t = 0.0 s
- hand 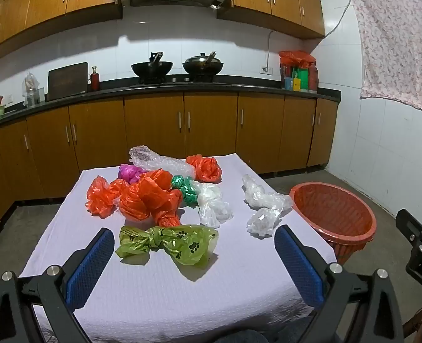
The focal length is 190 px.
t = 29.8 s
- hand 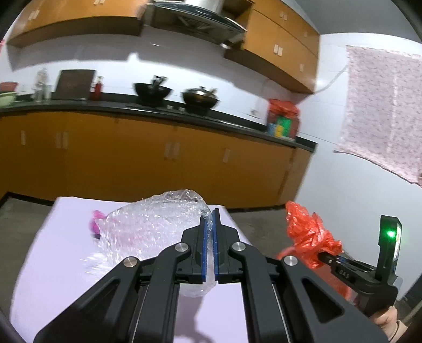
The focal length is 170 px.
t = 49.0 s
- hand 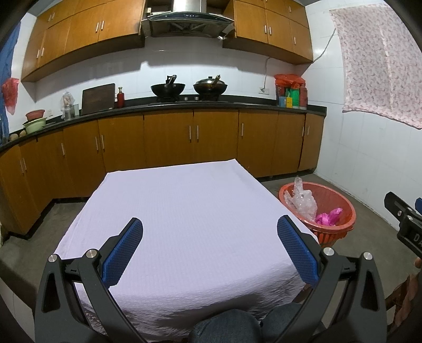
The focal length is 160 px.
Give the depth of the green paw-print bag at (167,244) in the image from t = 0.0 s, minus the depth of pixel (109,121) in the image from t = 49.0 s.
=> -71.2 cm
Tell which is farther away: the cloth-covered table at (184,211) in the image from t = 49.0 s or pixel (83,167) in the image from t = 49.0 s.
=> pixel (83,167) in the image from t = 49.0 s
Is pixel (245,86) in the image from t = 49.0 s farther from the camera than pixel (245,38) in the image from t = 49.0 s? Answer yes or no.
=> yes
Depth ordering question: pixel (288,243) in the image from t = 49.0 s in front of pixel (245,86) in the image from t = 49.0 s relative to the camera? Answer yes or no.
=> yes
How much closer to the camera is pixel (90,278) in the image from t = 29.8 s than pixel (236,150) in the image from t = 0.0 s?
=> 119.8 cm
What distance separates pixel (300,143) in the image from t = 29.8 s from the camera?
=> 177.7 cm
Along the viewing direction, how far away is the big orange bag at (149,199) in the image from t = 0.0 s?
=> 31.5 cm
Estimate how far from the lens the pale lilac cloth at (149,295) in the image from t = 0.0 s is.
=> 21.7 cm
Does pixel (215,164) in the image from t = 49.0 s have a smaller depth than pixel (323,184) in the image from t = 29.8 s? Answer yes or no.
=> yes
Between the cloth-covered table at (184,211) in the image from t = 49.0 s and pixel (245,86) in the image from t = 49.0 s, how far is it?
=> 176.2 cm
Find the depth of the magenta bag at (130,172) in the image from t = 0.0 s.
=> 46.3 cm
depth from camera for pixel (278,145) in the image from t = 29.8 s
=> 137.9 cm
